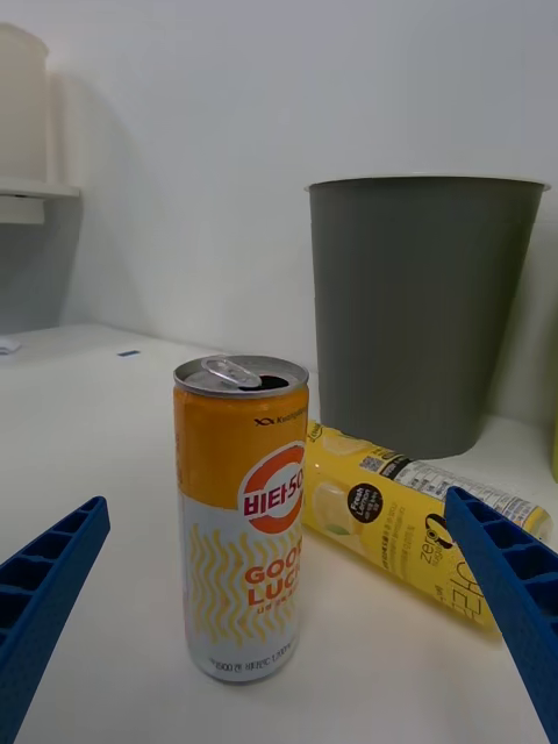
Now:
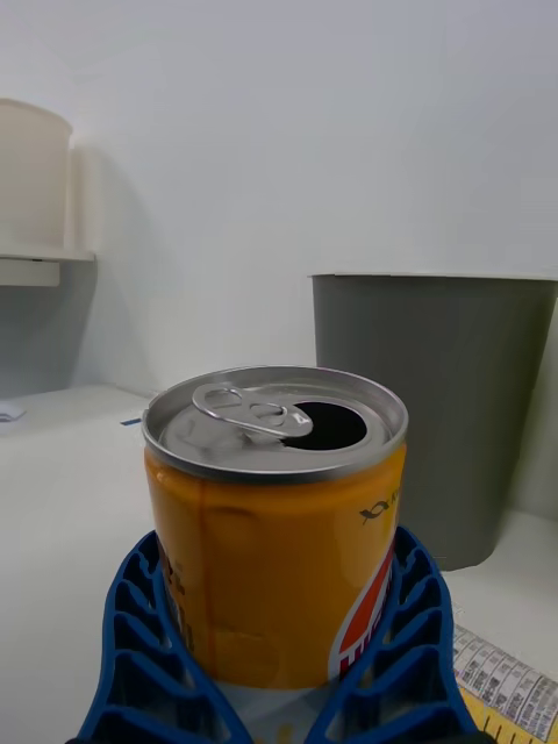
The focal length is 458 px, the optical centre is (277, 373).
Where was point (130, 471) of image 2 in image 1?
[132, 392]
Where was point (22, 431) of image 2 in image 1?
[20, 363]
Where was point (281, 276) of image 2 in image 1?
[273, 203]
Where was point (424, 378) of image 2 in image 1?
[416, 278]
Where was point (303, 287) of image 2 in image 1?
[295, 214]
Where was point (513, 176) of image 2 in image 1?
[501, 91]
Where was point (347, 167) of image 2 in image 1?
[338, 88]
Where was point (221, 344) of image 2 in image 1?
[213, 275]
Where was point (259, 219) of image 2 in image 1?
[250, 145]
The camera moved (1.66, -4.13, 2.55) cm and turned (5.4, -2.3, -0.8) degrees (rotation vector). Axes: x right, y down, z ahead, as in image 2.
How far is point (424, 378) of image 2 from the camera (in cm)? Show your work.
Match in image 1: (416, 278)
Lens distortion: small
Without the rotation = (416, 278) rotated by (-5.4, 2.3, 0.8) degrees = (435, 323)
Parallax in y = 323 − 378 = -55 px
Pixels from centre = 323 − 373 = -50 px
Depth = (focal length × move down − pixels from centre × move ahead) / parallax = (458 × (-4.13) − (-50) × 2.55) / (-55) = (-1891.54 − (-127.5)) / (-55) = -1764.04 / (-55) = 32.1 cm
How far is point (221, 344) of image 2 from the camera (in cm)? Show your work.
Match in image 1: (213, 275)
Lens distortion: small
Without the rotation = (213, 275) rotated by (-5.4, 2.3, 0.8) degrees = (234, 319)
Parallax in y = 319 − 344 = -25 px
Pixels from centre = 319 − 373 = -54 px
Depth = (focal length × move down − pixels from centre × move ahead) / parallax = (458 × (-4.13) − (-54) × 2.55) / (-25) = (-1891.54 − (-137.7)) / (-25) = -1753.84 / (-25) = 70.2 cm
